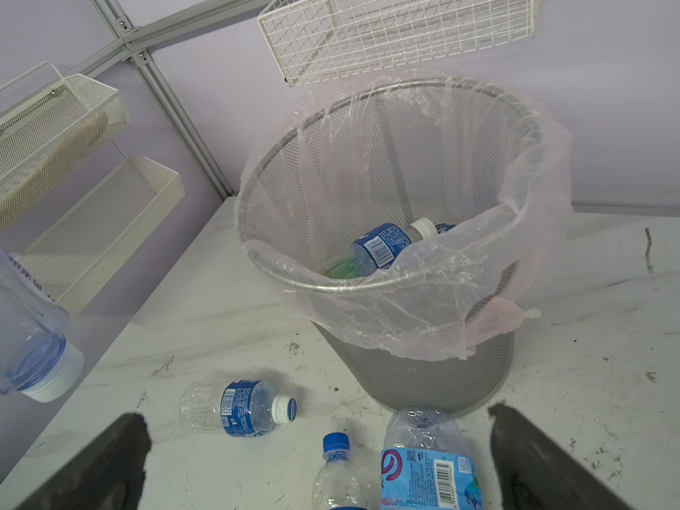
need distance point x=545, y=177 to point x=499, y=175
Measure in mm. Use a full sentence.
The actual distance between point x=545, y=177 and point x=499, y=175 is close to 121 mm.
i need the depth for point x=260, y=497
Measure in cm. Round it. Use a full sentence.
Point x=260, y=497 lies at roughly 45 cm from the camera.
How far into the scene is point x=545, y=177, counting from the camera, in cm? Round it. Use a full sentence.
Measured from the camera, point x=545, y=177 is 23 cm away.
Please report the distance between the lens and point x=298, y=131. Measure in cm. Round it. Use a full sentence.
In this image, the depth of point x=298, y=131 is roughly 40 cm.
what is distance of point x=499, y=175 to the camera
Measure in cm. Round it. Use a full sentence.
In this image, the depth of point x=499, y=175 is roughly 35 cm.
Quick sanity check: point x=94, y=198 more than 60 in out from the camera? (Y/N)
N.
